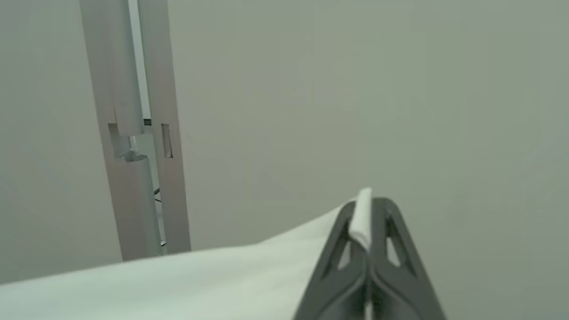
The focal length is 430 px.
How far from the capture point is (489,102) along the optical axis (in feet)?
1.210

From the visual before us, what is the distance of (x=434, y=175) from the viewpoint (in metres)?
0.395

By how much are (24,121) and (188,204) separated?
174 millimetres

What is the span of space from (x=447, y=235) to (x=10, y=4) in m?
0.459

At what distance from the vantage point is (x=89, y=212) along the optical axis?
0.472 meters

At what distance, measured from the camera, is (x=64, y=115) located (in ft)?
1.472

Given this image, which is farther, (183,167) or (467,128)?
(183,167)

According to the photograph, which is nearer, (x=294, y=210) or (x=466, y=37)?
(x=466, y=37)

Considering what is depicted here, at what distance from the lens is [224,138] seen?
429 millimetres

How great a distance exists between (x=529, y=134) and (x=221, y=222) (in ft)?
1.018

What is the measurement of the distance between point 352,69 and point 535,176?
19.8 cm

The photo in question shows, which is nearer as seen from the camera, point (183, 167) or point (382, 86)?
point (382, 86)

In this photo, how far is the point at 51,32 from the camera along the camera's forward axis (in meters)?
0.431

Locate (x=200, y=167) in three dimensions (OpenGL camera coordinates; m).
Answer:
(-0.080, -0.008, -0.442)

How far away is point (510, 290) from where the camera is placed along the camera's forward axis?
40.6cm

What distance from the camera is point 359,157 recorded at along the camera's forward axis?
0.406 m

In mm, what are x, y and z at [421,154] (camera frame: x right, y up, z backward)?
(129, 6, -393)

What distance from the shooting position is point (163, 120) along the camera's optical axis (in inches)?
17.18

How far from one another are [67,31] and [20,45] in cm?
4.9

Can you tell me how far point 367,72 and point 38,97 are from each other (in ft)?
1.026

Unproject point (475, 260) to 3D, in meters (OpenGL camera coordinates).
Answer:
(0.190, -0.101, -0.406)
